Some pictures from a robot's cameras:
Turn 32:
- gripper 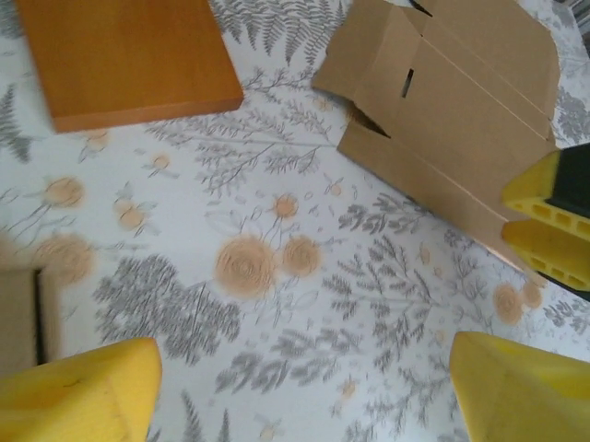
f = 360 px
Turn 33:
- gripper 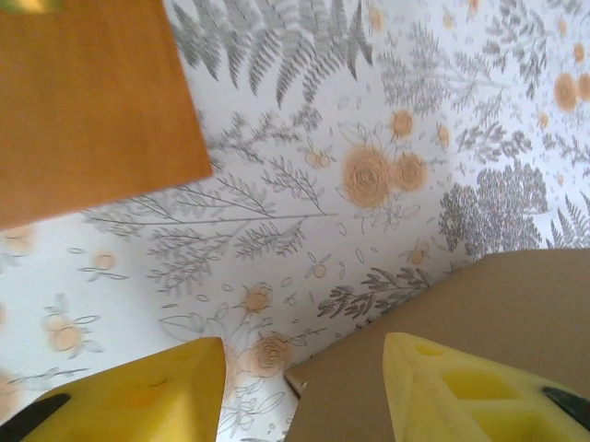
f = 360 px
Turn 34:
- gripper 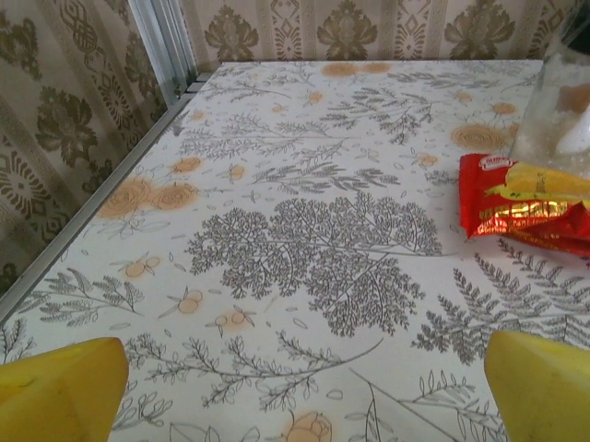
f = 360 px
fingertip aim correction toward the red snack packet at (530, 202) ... right 4.6 inches, then up 0.0 inches
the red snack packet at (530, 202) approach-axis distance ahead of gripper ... 3.9 inches
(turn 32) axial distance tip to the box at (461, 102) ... 12.6 inches
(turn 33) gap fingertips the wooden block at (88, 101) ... 6.3 inches
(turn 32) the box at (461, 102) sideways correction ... right 6.6 inches
